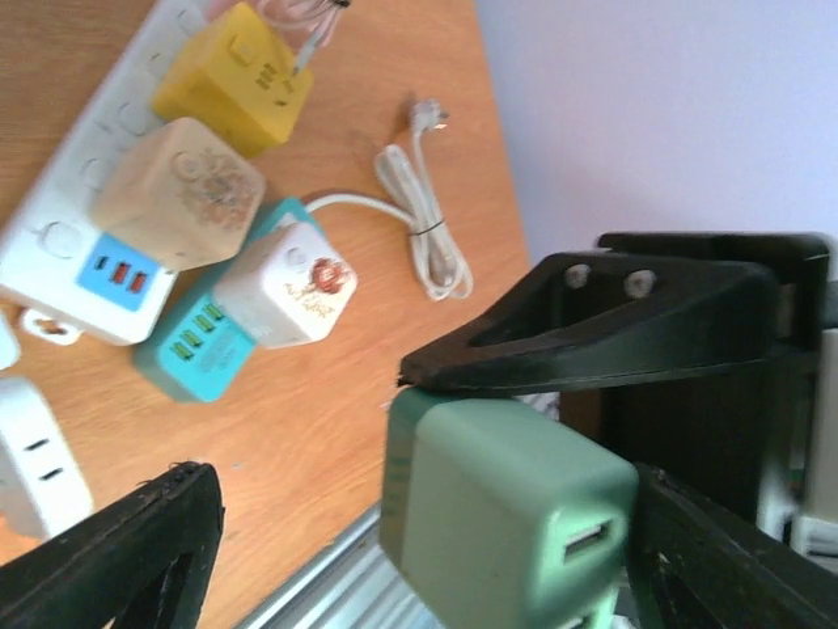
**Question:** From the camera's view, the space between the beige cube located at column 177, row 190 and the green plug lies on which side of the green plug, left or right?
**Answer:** left

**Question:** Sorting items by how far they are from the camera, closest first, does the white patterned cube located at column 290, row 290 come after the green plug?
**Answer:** yes

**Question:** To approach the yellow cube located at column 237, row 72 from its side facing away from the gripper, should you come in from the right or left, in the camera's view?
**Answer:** left

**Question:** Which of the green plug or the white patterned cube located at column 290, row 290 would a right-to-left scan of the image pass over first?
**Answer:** the green plug

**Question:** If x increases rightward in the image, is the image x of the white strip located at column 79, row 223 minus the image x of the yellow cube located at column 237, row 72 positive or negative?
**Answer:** negative

